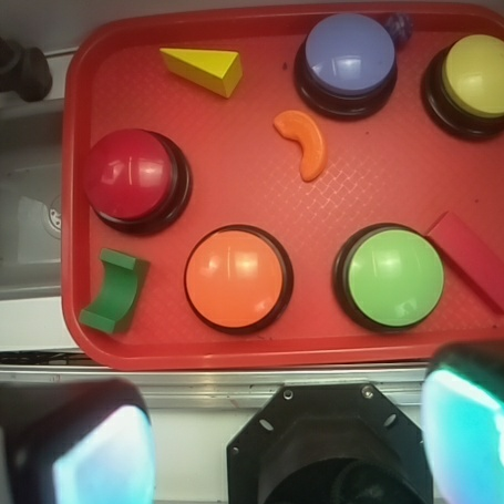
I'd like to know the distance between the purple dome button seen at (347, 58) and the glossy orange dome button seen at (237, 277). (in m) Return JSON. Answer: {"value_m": 0.190}
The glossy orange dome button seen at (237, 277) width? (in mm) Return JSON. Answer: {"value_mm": 80}
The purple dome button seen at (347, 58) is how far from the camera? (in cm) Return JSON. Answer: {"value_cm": 27.9}
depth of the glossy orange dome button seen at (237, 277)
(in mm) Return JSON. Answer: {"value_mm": 265}
